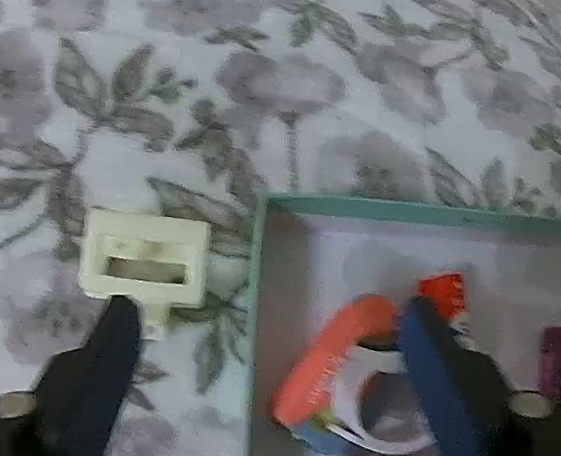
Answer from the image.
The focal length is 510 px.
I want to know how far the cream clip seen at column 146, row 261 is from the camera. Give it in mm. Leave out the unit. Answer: 213
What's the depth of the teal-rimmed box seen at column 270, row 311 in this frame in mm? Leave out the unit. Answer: 230
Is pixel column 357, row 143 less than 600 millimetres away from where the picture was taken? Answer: Yep.
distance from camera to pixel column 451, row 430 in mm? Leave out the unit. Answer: 85
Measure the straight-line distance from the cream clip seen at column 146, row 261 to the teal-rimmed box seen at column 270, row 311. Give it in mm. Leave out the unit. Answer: 60
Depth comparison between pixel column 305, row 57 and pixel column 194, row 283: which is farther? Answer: pixel column 305, row 57
